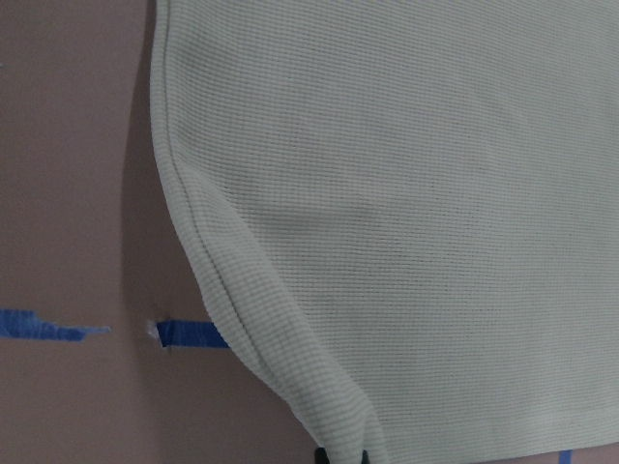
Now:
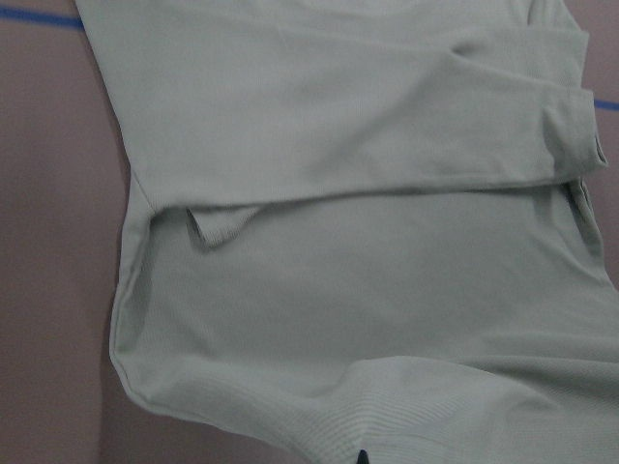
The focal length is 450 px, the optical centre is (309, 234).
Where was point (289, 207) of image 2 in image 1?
out of view
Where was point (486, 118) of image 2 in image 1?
out of view
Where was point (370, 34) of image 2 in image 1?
out of view
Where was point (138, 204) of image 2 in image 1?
out of view
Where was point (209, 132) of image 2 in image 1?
out of view
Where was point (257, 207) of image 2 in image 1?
out of view
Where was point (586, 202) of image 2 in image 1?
out of view
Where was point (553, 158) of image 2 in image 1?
out of view
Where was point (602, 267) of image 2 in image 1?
out of view
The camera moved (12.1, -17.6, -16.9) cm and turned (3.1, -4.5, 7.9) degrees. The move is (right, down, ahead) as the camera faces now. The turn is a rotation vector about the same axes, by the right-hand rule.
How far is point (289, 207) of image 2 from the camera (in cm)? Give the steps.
In image 1: out of view, so can't triangulate
Depth by eye: about 40.8 cm
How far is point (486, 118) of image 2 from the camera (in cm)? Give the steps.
In image 1: out of view, so can't triangulate
Depth by eye: about 47.7 cm
